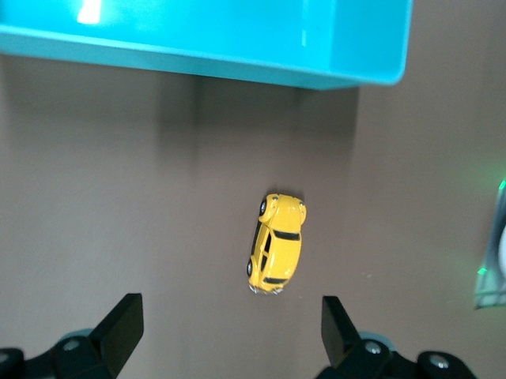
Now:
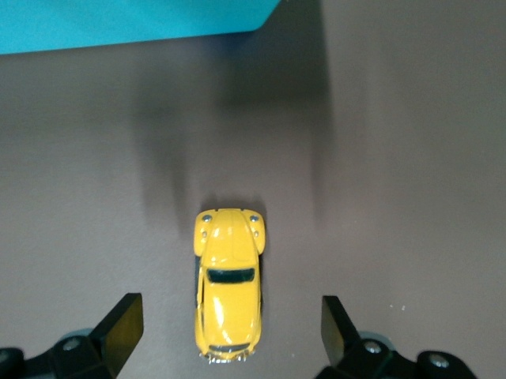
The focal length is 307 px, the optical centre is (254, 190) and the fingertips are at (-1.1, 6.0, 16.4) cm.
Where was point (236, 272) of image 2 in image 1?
[289, 234]
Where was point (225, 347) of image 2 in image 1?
[274, 280]
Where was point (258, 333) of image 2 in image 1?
[292, 274]
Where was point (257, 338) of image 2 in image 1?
[290, 278]
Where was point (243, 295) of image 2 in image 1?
[291, 248]
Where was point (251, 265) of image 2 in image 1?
[297, 231]
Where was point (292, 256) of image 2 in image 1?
[314, 231]
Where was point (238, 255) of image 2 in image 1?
[292, 224]
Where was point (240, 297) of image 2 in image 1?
[289, 249]
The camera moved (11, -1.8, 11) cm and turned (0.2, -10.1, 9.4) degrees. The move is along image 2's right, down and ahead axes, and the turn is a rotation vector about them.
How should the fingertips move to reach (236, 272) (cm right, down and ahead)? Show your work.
Match in image 1: (289, 234)
Lens distortion: small
Corrected for the turn = (289, 234) rotated by (-0.2, 10.1, -9.4) degrees = (353, 226)
Disparity in x = 353 − 236 = 117 px
Pixels from centre = 353 − 254 = 99 px
Depth = (focal length × move right − pixels from centre × move ahead) ÷ disparity = (307 × 11 − 99 × 11) ÷ 117 = (3377 − 1089) ÷ 117 = 2288 ÷ 117 = 19.6 cm
Right of the camera = (x − centre x) × depth ÷ focal length = (236 − 254) × 19.6 ÷ 307 = -1.1 cm
Down from the camera = (y − centre y) × depth ÷ focal length = (272 − 190) × 19.6 ÷ 307 = 5.2 cm
Offset = (right, down, depth) − fingertips = (-1.1, 5.2, 19.6) − (-1.1, 6.0, 16.4) = (0.0, -0.8, 3.2) cm
Is that point where the fingertips would close? no
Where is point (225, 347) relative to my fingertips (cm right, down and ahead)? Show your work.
Match in image 1: (274, 280)
Lens distortion: small
Corrected for the turn = (274, 280) rotated by (-0.2, 10.1, -9.4) degrees = (345, 275)
Disparity in x = 345 − 225 = 120 px
Pixels from centre = 345 − 254 = 91 px
Depth = (focal length × move right − pixels from centre × move ahead) ÷ disparity = (307 × 11 − 91 × 11) ÷ 120 = (3377 − 1001) ÷ 120 = 2376 ÷ 120 = 19.8 cm
Right of the camera = (x − centre x) × depth ÷ focal length = (225 − 254) × 19.8 ÷ 307 = -1.9 cm
Down from the camera = (y − centre y) × depth ÷ focal length = (347 − 190) × 19.8 ÷ 307 = 10.1 cm
Offset = (right, down, depth) − fingertips = (-1.9, 10.1, 19.8) − (-1.1, 6.0, 16.4) = (-0.8, 4.1, 3.4) cm
Is that point where the fingertips would close? no
